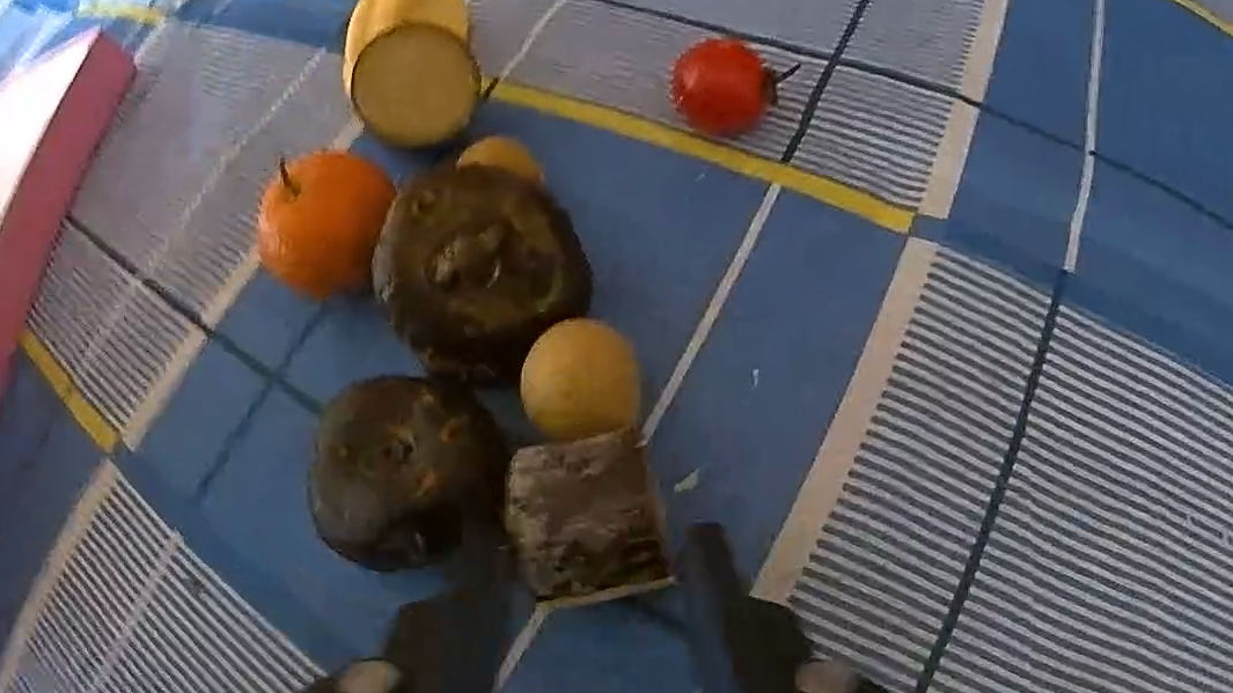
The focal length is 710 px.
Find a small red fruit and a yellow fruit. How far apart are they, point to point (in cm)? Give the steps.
Small red fruit: at (723, 90), depth ≈ 17.1 cm
Yellow fruit: at (581, 377), depth ≈ 14.2 cm
Difference across the image ≈ 8.0 cm
Depth difference = 17.1 - 14.2 = 2.9 cm
Straight-line distance = √(difference across the image² + depth difference²) = √(8.0² + 2.9²) = 8.5 cm
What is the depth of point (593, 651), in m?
0.136
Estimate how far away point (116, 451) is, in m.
0.180
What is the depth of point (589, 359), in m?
0.143
